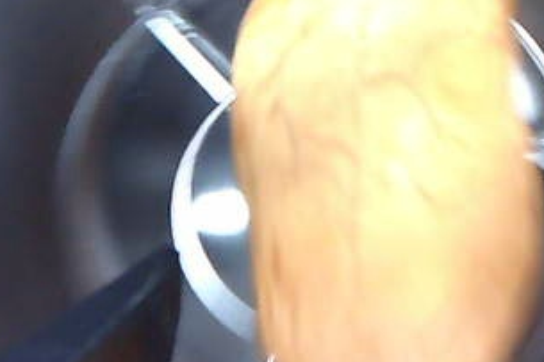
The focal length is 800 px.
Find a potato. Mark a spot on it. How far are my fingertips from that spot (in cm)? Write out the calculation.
Where the fingertips would meet: pixel (372, 272), depth ≈ 12.3 cm
Potato: pixel (389, 181), depth ≈ 10.1 cm
Forward = object depth - fingertip depth = 10.1 - 12.3 = -2.2 cm
Right of the fingertips ≈ 0.2 cm
Down from the fingertips ≈ -1.7 cm
Total distance = √(forward² + right² + down²) = √((-2.2)² + 0.2² + (-1.7)²) = 2.8 cm
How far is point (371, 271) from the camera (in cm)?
9.9
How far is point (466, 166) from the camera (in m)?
0.10
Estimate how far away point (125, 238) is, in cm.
18.2
